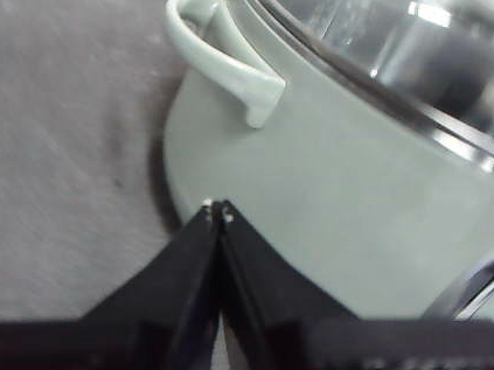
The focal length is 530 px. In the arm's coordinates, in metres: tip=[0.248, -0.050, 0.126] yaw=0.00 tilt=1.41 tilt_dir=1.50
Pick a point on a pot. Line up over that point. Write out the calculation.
Pot: pixel (376, 104)
Where the gripper would land: below the image
Error right in the image: about 0.053 m
Error up in the image: about 0.062 m
Image right, in the arm's axes = (cos(yaw), sin(yaw)) = (cos(0.00), sin(0.00)) = (1.000, 0.000)
Image up, in the arm's axes = (-sin(yaw), cos(yaw)) = (0.000, 1.000)
Move = error right * image right + error up * image up = 0.053 * (1.000, 0.000) + 0.062 * (0.000, 1.000) = (0.053, 0.062) m
New position = tip + move = (0.248, -0.050) + (0.053, 0.062) = (0.301, 0.012) m
Length of the move = sqrt(0.053^2 + 0.062^2) = 0.082 m
Lined up already (within 0.02 m)? 0.082 >= 0.02, so no
